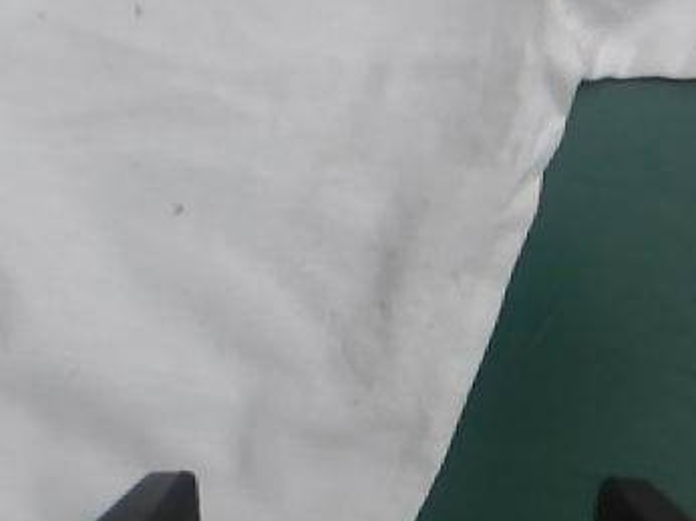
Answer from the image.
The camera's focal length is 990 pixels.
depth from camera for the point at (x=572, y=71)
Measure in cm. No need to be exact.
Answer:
25 cm
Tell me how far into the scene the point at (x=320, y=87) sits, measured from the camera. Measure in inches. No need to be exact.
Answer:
10 in
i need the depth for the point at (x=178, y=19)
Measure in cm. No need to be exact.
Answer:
26 cm
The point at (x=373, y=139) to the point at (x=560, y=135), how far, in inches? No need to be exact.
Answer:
2 in
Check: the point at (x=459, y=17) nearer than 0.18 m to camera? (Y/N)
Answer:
N
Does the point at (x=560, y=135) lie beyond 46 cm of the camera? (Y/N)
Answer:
N
